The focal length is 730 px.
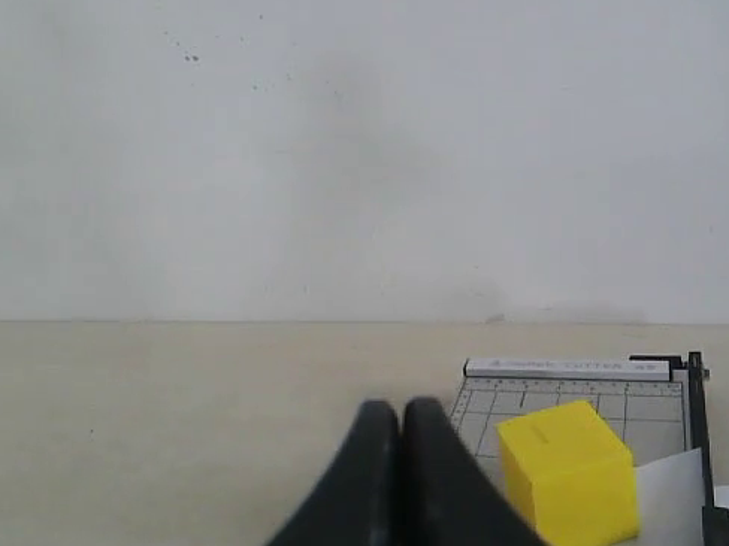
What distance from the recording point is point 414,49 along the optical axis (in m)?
0.694

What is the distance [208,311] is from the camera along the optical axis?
958mm

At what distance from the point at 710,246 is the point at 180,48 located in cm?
57.5

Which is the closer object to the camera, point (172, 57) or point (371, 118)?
point (371, 118)

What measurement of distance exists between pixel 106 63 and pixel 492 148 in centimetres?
45.0

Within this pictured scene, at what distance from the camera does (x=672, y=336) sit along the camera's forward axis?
69.3cm

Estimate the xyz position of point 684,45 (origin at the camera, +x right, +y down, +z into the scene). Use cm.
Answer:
(26.5, -18.9, 59.6)

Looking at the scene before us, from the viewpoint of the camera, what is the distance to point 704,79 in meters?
0.602

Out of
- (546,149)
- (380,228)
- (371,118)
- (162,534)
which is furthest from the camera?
(380,228)

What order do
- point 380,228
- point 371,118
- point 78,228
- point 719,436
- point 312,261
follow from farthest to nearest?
point 78,228 > point 312,261 > point 380,228 > point 371,118 > point 719,436

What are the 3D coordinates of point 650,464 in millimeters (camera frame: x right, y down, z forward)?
(192, 129, 491)

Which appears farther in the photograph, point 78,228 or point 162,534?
point 78,228

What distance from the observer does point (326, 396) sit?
0.733 m

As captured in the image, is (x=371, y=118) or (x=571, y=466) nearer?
(x=571, y=466)

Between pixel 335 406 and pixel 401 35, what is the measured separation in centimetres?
36.0

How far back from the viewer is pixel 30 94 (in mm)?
911

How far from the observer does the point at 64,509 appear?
0.653m

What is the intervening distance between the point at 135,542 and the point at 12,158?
0.582 meters

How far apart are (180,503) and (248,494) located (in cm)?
5.9

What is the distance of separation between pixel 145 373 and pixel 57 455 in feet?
0.473

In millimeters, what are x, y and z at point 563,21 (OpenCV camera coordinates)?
(172, -218, 626)

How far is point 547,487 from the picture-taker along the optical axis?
411 mm

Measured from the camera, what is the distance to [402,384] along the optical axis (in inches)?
28.43
